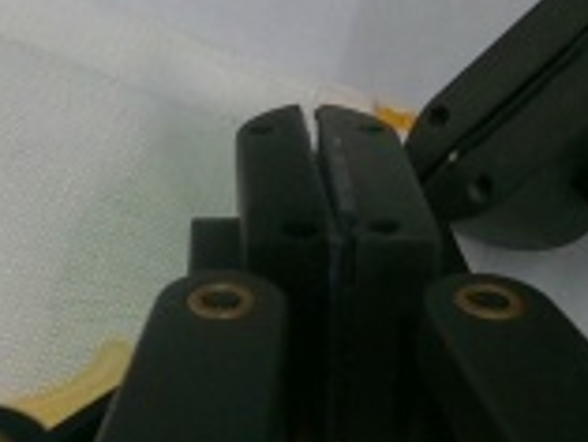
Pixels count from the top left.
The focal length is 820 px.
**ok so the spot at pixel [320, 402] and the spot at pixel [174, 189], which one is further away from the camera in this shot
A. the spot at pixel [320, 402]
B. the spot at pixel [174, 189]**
B

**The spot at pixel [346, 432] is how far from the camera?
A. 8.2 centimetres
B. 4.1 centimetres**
A

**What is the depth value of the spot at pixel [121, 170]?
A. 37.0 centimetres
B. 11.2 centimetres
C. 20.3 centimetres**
B

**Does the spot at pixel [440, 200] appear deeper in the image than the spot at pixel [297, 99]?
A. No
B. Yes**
A

